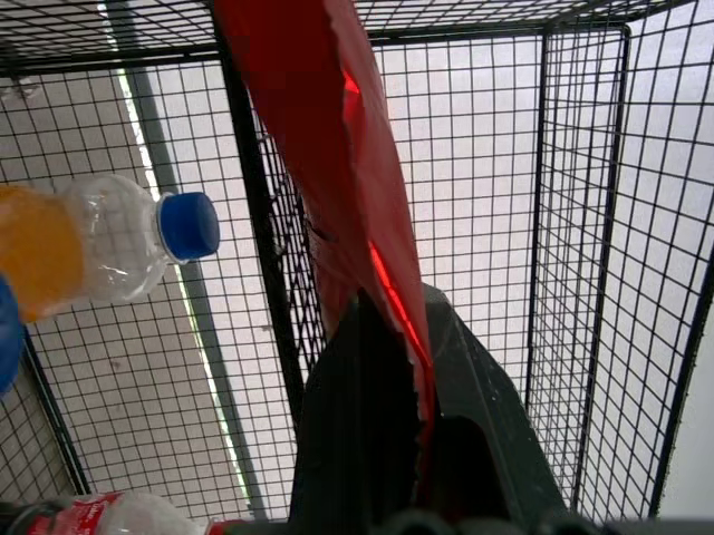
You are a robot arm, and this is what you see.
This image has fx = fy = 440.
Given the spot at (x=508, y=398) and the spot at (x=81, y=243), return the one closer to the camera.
The spot at (x=508, y=398)
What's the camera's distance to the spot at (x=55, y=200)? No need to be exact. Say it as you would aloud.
Nineteen centimetres
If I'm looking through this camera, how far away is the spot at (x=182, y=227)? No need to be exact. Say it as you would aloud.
Nineteen centimetres
